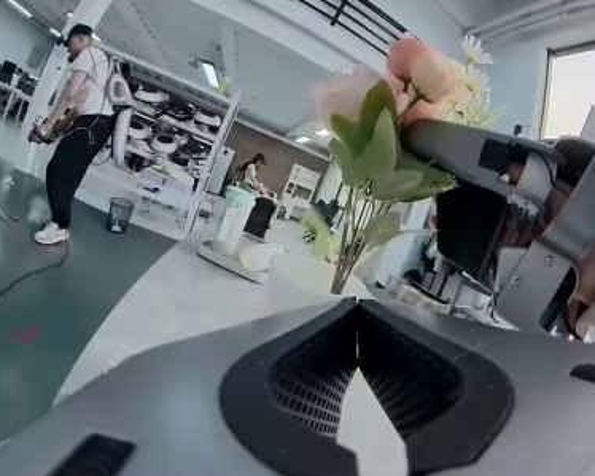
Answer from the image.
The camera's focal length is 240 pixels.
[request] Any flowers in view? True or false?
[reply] true
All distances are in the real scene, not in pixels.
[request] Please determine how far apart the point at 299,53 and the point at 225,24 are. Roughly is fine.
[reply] 1.0 m
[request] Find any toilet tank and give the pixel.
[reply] I can't see the toilet tank here.
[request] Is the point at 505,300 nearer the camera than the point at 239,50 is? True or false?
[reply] true
